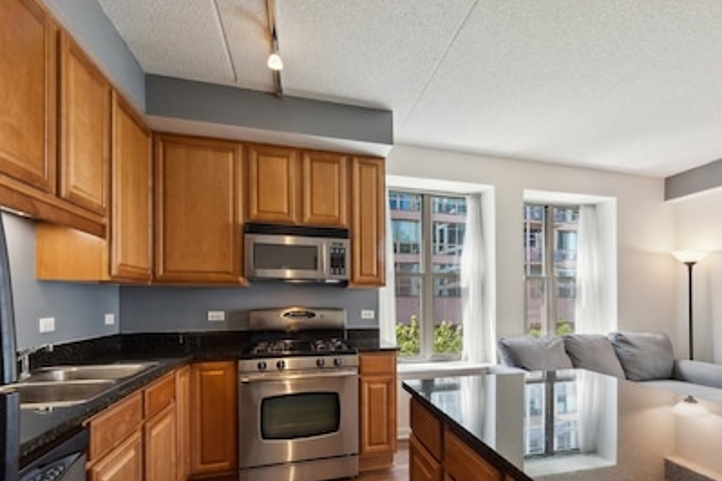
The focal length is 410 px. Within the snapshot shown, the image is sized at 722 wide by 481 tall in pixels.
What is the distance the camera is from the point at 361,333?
355 cm

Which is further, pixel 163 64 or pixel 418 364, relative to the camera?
pixel 418 364

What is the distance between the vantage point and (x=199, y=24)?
2390 mm

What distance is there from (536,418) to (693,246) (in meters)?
4.37

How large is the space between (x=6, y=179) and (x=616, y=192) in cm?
495

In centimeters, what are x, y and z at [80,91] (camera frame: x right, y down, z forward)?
(-125, -66, 214)

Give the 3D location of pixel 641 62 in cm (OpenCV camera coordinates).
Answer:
(172, -107, 240)

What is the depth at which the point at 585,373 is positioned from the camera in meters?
1.80

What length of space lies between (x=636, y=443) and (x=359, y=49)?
7.73ft

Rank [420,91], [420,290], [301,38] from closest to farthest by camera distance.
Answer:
[301,38]
[420,91]
[420,290]

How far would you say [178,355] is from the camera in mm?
2770

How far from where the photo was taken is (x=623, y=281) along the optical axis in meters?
4.24

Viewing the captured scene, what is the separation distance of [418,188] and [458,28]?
6.62ft

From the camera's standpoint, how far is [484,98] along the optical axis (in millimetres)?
2955

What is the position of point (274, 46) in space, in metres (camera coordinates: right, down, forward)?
(-0.44, -1.05, 2.46)

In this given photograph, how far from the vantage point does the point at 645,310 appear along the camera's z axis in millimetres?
4204

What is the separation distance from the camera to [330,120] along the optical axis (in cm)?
311

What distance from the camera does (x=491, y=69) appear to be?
2596 millimetres

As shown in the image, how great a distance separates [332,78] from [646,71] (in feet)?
6.57

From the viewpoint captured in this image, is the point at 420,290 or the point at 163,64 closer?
the point at 163,64

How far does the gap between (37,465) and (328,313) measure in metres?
2.41

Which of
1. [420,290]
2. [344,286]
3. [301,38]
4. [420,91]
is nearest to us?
[301,38]

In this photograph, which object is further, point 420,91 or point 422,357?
point 422,357
